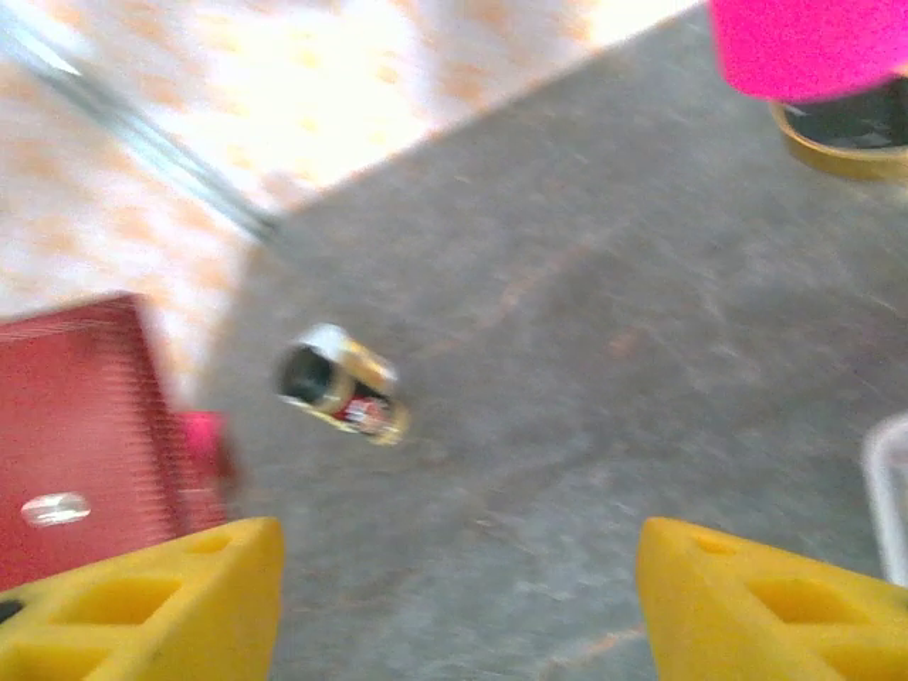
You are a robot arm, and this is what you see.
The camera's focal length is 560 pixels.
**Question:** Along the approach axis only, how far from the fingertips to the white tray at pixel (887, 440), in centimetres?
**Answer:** 11.2 cm along the approach axis.

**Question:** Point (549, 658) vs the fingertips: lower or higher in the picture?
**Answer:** In the picture, point (549, 658) appears lower than the fingertips.

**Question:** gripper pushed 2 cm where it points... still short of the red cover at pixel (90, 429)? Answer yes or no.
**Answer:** Yes

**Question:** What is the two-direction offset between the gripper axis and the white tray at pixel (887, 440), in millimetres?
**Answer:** Move the gripper 172 mm to the right and 63 mm down.

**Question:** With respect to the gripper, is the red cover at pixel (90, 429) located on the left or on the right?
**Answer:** Left!

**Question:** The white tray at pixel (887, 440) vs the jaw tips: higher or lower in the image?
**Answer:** The white tray at pixel (887, 440) is higher in the image.

